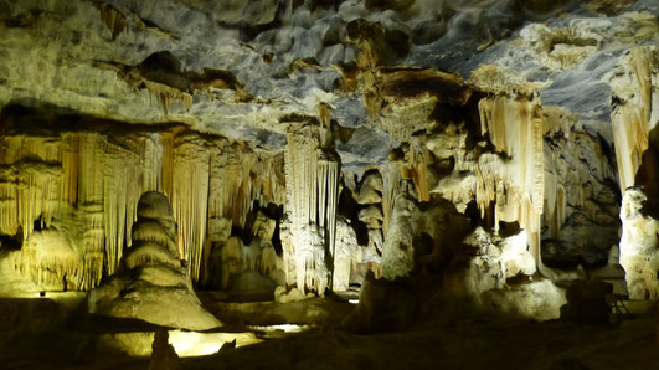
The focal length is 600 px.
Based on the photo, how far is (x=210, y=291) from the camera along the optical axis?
16611 mm

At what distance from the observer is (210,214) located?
1763cm

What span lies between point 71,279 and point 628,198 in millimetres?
12661

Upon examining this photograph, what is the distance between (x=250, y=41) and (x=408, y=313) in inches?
233

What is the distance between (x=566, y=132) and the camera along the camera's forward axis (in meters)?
17.2

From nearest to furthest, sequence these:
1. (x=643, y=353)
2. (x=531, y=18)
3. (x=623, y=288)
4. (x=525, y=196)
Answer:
(x=643, y=353), (x=531, y=18), (x=525, y=196), (x=623, y=288)

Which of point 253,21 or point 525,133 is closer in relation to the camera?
point 253,21

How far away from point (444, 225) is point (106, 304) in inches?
272

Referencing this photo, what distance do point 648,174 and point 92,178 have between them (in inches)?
507

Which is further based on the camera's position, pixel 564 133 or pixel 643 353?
pixel 564 133

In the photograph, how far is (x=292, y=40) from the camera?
455 inches

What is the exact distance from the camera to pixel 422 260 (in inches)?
498

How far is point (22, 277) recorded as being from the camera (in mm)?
13119

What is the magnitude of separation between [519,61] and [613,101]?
2929 millimetres

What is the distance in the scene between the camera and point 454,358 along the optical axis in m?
7.84

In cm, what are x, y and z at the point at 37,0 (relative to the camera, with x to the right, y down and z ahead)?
(-489, -309, 979)

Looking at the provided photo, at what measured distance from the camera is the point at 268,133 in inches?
671

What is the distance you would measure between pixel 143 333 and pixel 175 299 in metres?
1.52

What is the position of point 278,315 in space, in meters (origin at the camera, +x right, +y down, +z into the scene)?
(-1.17, 2.99, 13.60)

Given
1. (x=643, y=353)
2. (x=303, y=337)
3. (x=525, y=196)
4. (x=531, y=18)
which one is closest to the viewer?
(x=643, y=353)

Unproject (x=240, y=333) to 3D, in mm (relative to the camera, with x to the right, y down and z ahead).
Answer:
(-1513, 2506, 10034)

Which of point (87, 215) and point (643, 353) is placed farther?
point (87, 215)

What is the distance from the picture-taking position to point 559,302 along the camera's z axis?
11.5m
